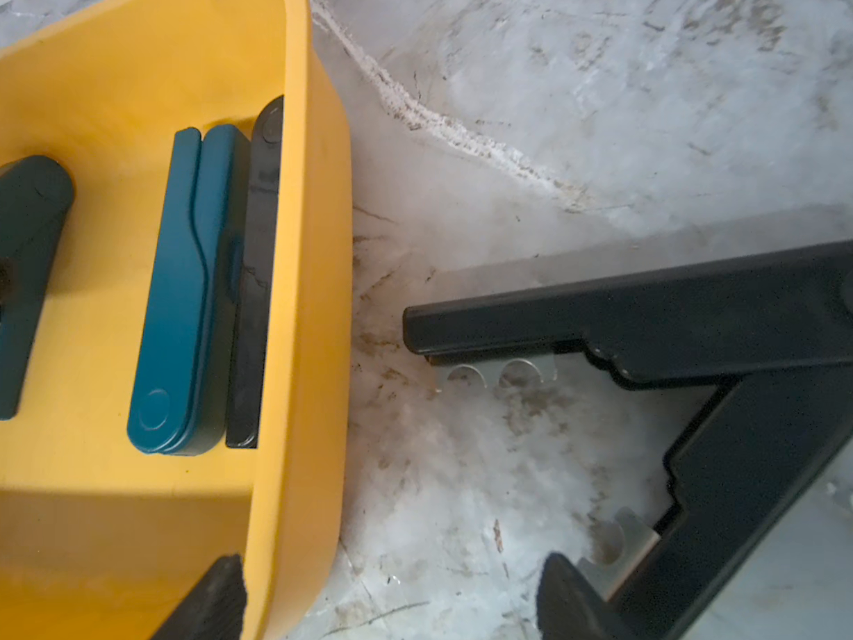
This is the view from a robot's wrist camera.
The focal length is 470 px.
Suppose the picture is spun 180°: on which side of the dark teal pruning pliers at column 182, row 291 does the black pliers at column 744, row 306 land, left or right?
=> left
Turning the picture 90 degrees anticlockwise into portrait, which half would hold the dark teal pruning pliers at column 182, row 291, the top or bottom?
=> bottom
